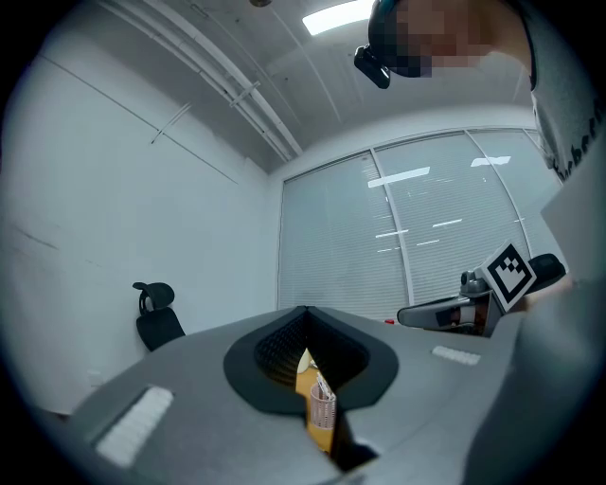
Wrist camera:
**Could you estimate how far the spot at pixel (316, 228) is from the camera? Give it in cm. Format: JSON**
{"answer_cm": 125.1}

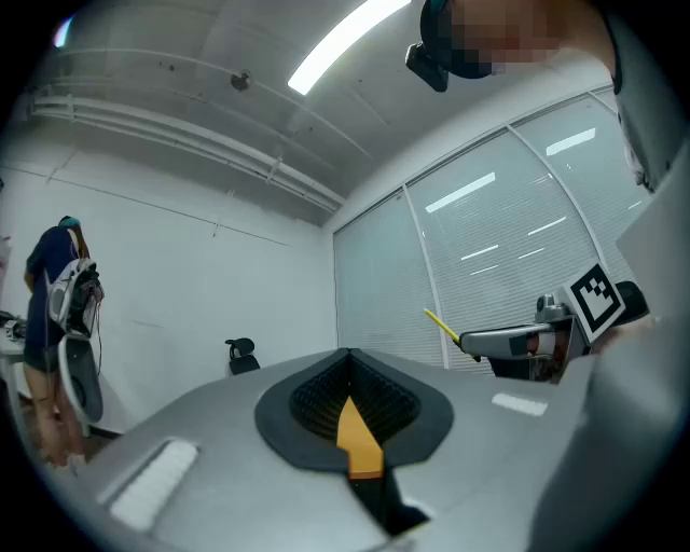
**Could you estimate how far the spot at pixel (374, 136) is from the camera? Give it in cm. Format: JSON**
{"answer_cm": 176.2}

